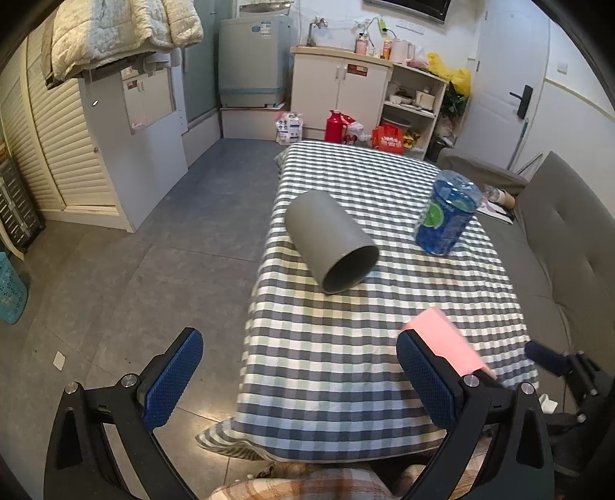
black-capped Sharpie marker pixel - not visible
grey cup (x, y) - (x=331, y=242)
pixel (x=247, y=154) observed depth - 1560 mm
